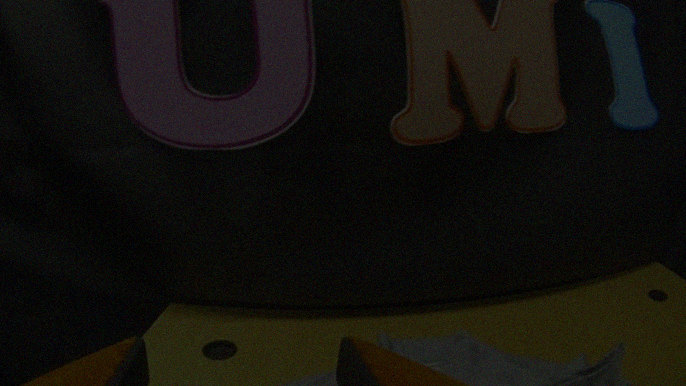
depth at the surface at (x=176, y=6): 32.4 cm
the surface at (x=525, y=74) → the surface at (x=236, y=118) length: 37.1 cm
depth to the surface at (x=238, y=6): 33.9 cm
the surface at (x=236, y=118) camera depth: 37.2 cm
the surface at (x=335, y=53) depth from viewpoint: 37.3 cm
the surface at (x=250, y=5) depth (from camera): 34.0 cm
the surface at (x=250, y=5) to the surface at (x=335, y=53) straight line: 11.0 cm
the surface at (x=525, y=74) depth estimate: 42.3 cm
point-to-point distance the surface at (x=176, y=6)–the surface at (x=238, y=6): 7.0 cm
